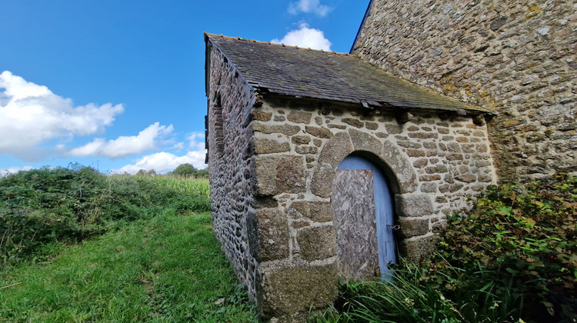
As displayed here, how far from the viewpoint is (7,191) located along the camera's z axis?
21.2 feet

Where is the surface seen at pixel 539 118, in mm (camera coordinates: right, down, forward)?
(4294, -730, 4457)

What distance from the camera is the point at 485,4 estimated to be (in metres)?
5.18

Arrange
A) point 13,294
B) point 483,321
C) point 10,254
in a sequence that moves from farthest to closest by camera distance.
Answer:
point 10,254 > point 13,294 > point 483,321

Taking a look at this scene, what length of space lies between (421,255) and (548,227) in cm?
162

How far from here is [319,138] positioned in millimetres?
3551

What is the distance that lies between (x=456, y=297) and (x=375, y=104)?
2.58 metres

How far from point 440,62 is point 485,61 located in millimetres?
936

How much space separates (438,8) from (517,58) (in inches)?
89.2

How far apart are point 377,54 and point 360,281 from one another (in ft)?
21.1

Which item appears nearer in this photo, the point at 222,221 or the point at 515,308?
the point at 515,308

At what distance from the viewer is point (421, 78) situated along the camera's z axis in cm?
624

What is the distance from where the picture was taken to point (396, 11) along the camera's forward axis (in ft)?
23.2

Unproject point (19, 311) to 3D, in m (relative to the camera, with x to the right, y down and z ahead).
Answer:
(-3.27, 1.82, 3.17)

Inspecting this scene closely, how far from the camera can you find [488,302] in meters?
2.81

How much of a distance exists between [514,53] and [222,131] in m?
5.96

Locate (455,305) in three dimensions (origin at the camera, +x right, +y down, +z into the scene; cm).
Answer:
(191, 165, 299)

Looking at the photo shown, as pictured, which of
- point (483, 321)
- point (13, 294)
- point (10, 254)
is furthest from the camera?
point (10, 254)

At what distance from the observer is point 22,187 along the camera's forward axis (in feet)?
22.8

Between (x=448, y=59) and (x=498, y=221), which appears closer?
(x=498, y=221)

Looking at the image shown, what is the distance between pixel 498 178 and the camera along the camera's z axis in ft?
16.0

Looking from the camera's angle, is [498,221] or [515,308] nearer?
[515,308]

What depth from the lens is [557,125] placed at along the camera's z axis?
14.1 ft
